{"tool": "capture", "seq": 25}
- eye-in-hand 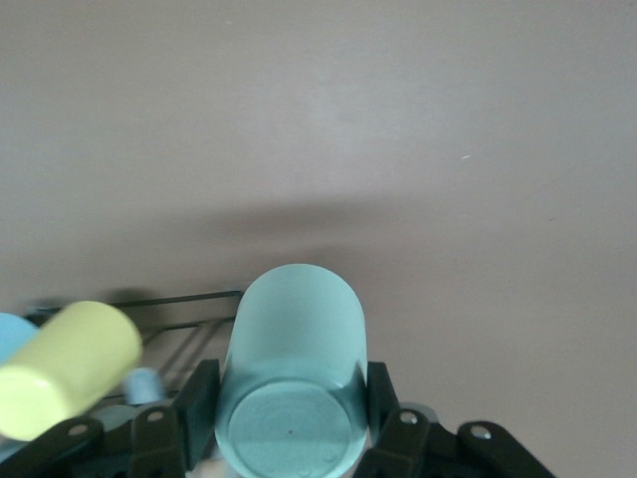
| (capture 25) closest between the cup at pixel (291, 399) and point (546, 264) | The cup at pixel (291, 399) |
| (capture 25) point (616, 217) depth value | 38.8 cm |
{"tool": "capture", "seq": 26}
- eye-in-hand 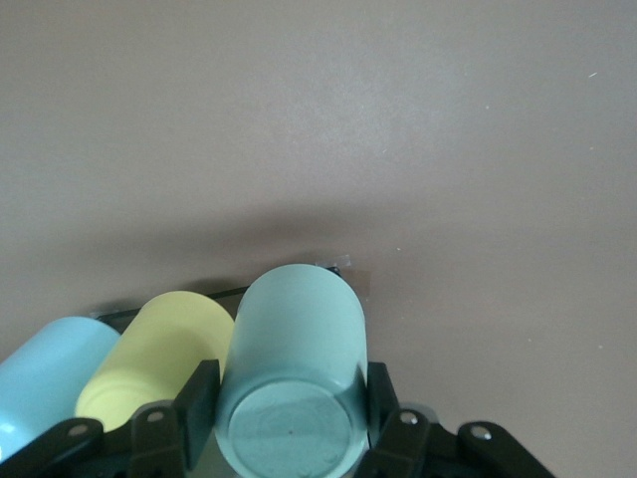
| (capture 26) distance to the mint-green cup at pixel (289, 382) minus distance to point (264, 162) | -19.1 cm |
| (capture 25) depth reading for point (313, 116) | 36.7 cm |
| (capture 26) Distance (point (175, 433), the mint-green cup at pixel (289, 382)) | 3.9 cm |
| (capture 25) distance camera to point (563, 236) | 39.2 cm |
